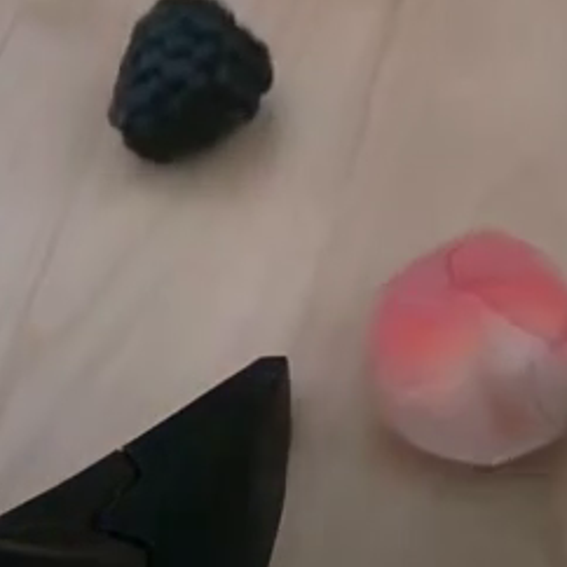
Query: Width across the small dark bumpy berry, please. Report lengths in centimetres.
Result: About 2.5 centimeters
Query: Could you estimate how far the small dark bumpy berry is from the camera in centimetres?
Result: About 11.2 centimeters
